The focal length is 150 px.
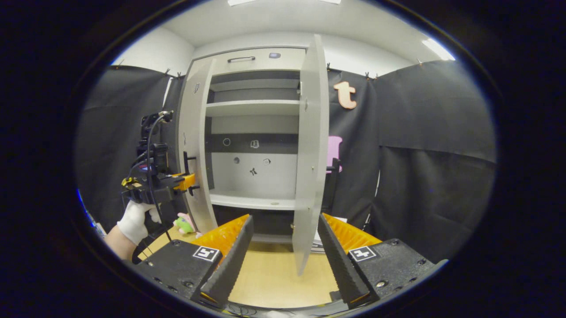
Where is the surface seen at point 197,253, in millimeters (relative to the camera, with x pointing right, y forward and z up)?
(-54, 59, -65)

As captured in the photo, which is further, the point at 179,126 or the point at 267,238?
the point at 267,238

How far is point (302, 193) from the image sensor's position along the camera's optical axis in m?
0.390

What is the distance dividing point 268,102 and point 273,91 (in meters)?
0.356

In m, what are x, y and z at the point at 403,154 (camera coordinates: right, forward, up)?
(0.855, 0.747, 0.068)

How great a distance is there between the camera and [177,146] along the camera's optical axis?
17.70 inches

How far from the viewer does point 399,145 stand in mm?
781

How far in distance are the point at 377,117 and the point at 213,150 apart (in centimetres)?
131.5

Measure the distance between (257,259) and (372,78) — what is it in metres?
1.841

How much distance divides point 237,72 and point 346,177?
3.536 ft

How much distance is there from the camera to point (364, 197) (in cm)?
108.8

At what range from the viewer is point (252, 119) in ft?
2.564

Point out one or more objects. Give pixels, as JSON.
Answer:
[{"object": "white glove", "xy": [135, 221]}]

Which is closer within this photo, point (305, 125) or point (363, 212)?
point (305, 125)

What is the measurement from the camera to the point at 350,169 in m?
1.056

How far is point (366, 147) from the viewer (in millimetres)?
1019

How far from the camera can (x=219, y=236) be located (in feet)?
0.310

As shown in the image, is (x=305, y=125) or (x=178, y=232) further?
(x=178, y=232)
